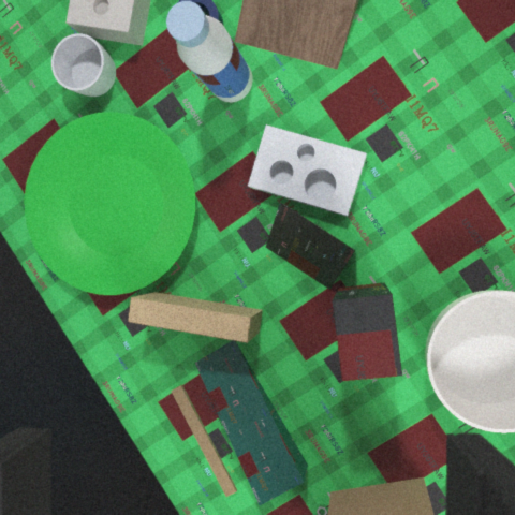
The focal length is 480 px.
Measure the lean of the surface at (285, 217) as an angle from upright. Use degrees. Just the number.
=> 37
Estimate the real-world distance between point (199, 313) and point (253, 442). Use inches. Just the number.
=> 5.6
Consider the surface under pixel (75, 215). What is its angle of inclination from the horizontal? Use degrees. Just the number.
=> 1
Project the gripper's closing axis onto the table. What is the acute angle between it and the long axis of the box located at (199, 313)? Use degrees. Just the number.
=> 8
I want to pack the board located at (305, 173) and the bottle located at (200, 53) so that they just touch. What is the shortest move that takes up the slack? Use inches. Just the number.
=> 1.7
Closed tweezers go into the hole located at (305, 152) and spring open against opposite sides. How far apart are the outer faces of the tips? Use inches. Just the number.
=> 0.7
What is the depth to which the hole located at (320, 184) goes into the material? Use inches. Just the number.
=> 0.6
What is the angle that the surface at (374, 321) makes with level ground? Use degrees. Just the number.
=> 0
